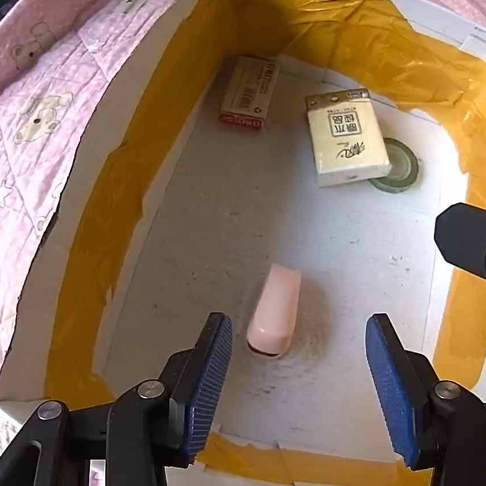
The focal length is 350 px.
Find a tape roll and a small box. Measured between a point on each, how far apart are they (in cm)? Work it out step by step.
Tape roll: at (403, 175), depth ~ 27.7 cm
Small box: at (349, 149), depth ~ 25.1 cm
Difference across the image ~ 5.0 cm
Depth difference = 27.7 - 25.1 = 2.6 cm
Total distance = sqrt(difference across the image**2 + depth difference**2) = sqrt(5.0**2 + 2.6**2) = 5.6 cm
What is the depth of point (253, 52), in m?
0.287
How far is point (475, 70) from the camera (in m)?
0.235
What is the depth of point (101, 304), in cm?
18.9
